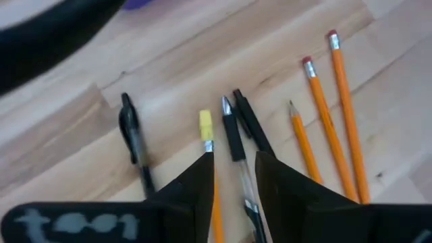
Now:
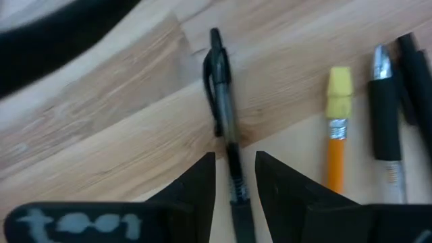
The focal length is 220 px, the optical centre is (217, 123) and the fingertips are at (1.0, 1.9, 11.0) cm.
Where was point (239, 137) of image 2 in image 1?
[149, 162]
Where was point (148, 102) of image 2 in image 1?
[80, 147]
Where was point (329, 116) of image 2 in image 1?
[203, 140]
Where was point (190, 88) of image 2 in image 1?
[110, 133]
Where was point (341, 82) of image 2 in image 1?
[206, 118]
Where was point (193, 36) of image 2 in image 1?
[110, 98]
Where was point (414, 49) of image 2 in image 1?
[241, 96]
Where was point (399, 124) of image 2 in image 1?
[241, 140]
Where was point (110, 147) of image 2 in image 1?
[49, 185]
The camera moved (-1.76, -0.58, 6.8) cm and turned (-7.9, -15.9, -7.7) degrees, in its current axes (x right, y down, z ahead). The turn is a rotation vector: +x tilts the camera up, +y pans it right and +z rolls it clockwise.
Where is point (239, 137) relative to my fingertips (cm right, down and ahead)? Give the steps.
Match in image 1: (149, 162)
Lens distortion: small
With the camera's turn undone = (149, 162) rotated by (7.9, 15.9, 7.7) degrees = (210, 125)
Parallax in x = 210 − 239 = -29 px
Pixels from centre = 210 − 217 = -7 px
Depth = (focal length × move right − pixels from centre × move ahead) ÷ parallax = (220 × (-1.76) − (-7) × 6.8) ÷ (-29) = (-387.2 − (-47.6)) ÷ (-29) = -339.6 ÷ (-29) = 11.7 cm
Right of the camera = (x − centre x) × depth ÷ focal length = (239 − 217) × 11.7 ÷ 220 = 1.2 cm
Down from the camera = (y − centre y) × depth ÷ focal length = (137 − 123) × 11.7 ÷ 220 = 0.7 cm
From the fingertips = (right, down, depth) − fingertips = (1.2, 0.7, 11.7) − (1.0, 1.9, 11.0) = (0.2, -1.2, 0.7) cm
Would closing now pinch that exact spot? maybe
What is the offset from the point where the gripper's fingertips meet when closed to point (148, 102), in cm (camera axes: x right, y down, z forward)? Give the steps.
Match in image 1: (80, 147)
Lens distortion: small
With the camera's turn undone = (80, 147) rotated by (7.9, 15.9, 7.7) degrees = (154, 103)
Parallax in x = 154 − 148 = 6 px, too small to triangulate
Depth by eye ≈ 12.1 cm
Right of the camera = (x − centre x) × depth ÷ focal length = (148 − 217) × 12.1 ÷ 220 = -3.8 cm
Down from the camera = (y − centre y) × depth ÷ focal length = (102 − 123) × 12.1 ÷ 220 = -1.2 cm
From the fingertips = (right, down, depth) − fingertips = (-3.8, -1.2, 12.1) − (1.0, 1.9, 11.0) = (-4.8, -3.1, 1.1) cm
Would closing now pinch that exact spot? no
